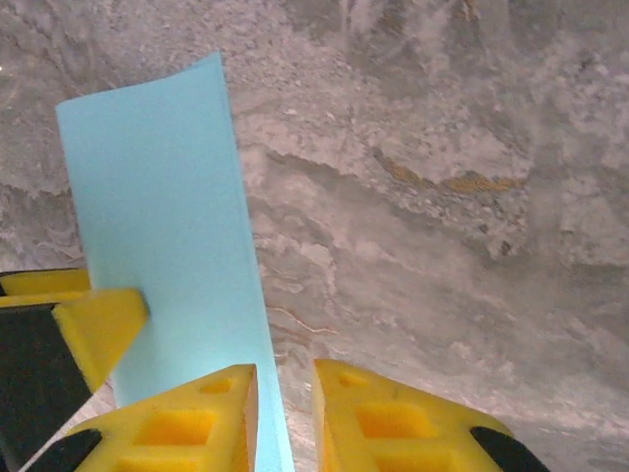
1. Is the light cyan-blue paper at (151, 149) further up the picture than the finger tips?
Yes.
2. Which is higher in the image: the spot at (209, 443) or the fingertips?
The fingertips.
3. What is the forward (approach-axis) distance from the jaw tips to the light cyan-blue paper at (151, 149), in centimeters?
Around 11.7cm.
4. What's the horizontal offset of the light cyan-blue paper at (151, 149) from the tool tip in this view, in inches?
2.3in left.
